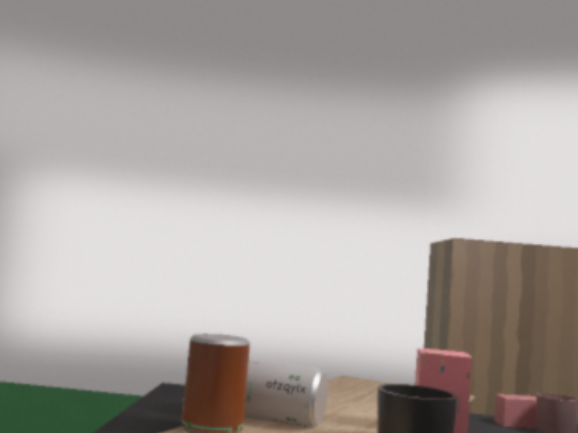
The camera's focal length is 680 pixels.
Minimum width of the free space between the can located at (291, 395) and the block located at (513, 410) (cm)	27.7
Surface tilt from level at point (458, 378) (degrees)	90
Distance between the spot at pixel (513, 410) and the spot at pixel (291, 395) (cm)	35.8
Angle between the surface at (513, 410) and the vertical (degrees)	0
